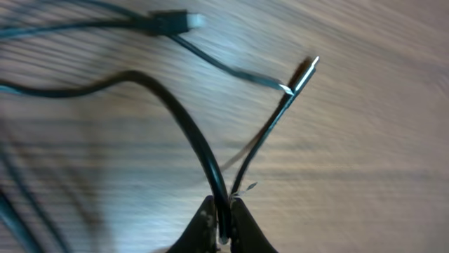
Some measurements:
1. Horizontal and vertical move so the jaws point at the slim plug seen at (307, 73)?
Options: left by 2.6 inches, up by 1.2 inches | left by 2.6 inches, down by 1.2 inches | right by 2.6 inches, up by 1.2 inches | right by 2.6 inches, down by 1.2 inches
right by 2.6 inches, up by 1.2 inches
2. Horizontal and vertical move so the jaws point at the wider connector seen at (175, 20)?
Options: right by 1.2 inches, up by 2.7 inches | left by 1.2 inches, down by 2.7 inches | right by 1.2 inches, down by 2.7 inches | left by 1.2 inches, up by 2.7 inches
left by 1.2 inches, up by 2.7 inches
